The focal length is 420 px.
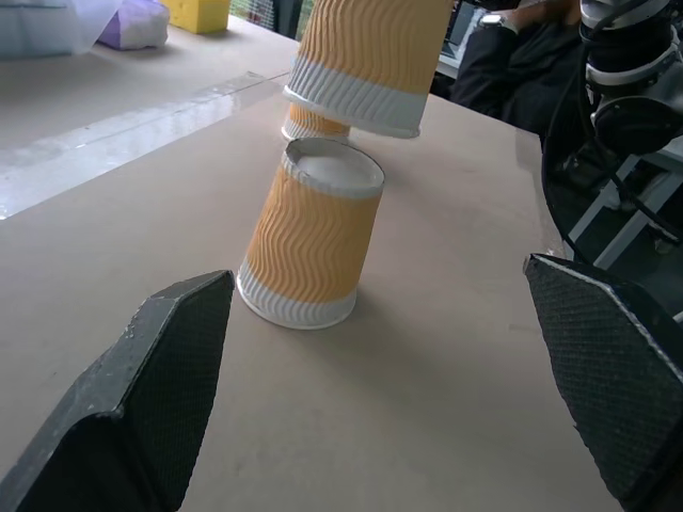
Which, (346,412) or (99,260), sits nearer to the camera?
(346,412)

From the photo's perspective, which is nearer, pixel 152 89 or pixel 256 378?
pixel 256 378

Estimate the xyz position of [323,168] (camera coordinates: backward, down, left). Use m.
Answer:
(-0.203, -0.044, 0.009)

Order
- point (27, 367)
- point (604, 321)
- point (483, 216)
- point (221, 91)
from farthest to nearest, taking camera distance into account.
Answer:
point (221, 91) → point (483, 216) → point (27, 367) → point (604, 321)

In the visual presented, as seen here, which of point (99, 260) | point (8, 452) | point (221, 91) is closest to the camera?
point (8, 452)

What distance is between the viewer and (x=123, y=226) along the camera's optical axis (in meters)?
0.247

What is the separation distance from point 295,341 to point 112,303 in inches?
3.54

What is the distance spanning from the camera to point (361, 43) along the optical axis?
0.567ft

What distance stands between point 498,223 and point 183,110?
0.321 metres

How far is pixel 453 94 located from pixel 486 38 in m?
0.129

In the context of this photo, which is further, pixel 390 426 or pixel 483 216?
pixel 483 216

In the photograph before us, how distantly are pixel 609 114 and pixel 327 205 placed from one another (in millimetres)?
303

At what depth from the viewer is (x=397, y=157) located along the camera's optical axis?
0.455 metres

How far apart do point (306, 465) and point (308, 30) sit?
185 mm

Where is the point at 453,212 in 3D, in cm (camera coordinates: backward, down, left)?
(-38.8, -4.3, -10.1)

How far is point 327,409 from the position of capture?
189mm

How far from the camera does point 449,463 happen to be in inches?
7.30

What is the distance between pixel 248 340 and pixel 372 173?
4.06 inches

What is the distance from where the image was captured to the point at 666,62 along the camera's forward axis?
327 mm

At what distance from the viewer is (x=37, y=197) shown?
0.807 ft

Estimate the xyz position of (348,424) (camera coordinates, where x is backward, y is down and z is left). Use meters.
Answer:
(-0.186, 0.073, -0.002)

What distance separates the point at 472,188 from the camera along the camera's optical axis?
447mm

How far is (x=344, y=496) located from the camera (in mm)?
161
